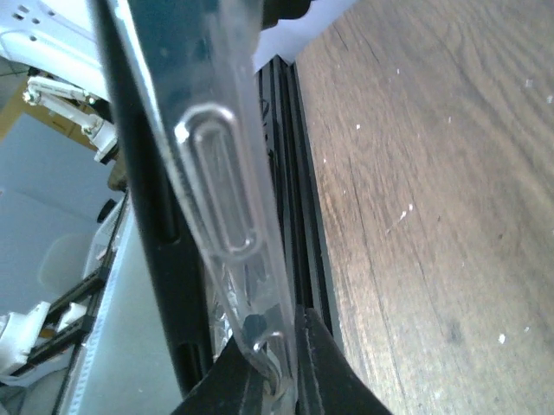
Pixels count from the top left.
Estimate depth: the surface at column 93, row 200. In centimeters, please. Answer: 352.1 cm.
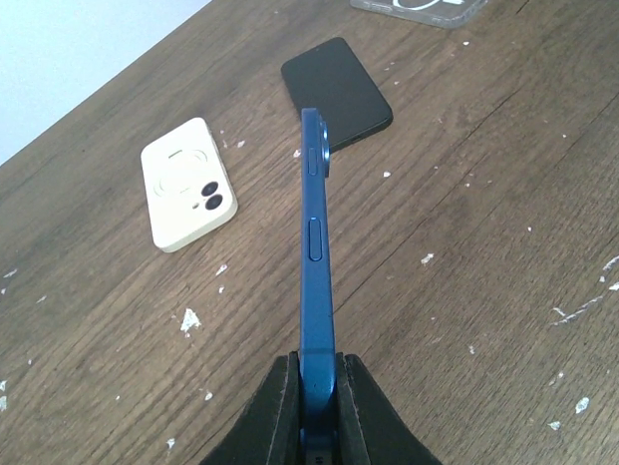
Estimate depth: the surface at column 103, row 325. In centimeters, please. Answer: 30.3 cm.
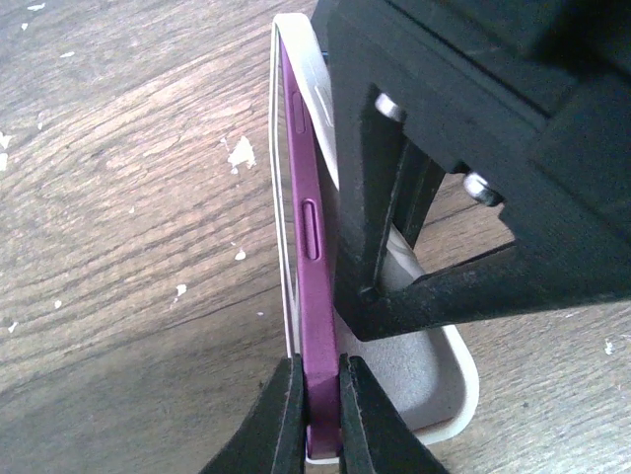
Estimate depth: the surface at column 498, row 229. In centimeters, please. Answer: 16.8 cm.
